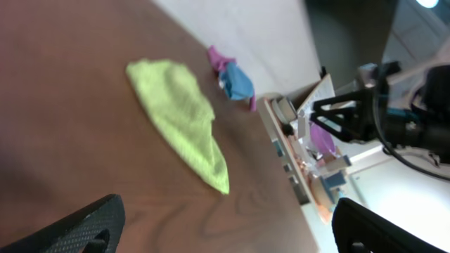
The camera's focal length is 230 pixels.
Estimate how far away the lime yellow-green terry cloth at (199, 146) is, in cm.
42.7
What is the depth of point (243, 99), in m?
0.916
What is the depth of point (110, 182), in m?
0.241
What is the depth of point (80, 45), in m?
0.290
